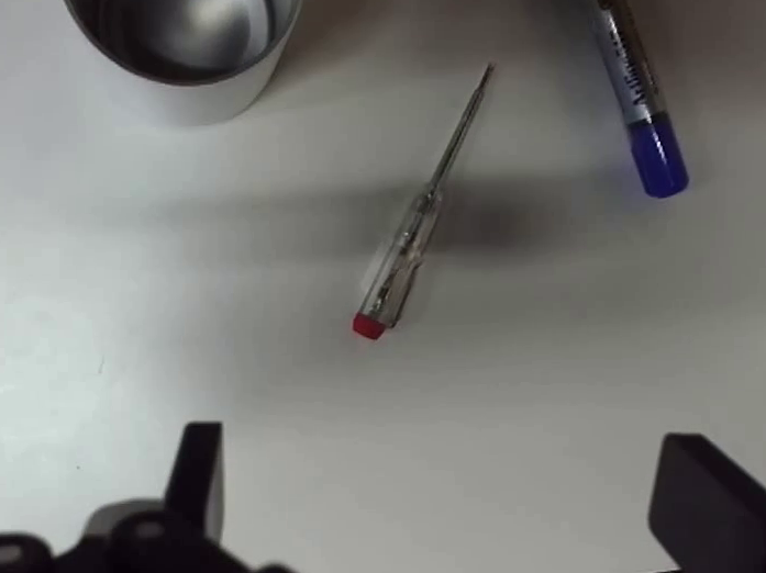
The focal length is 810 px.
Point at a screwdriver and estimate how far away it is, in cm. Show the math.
Location: (378, 316)
Edges: (367, 337), (480, 106)
Apparent size = sqrt((480 - 367)**2 + (337 - 106)**2) = 257 px
Physical size ~ 12.2 cm
Distance = focal length * physical size / apparent size = 810 * 12.2 / 257 = 38.5 cm
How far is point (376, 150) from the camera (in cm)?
38.2
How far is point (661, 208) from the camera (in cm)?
40.2
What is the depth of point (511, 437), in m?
0.410
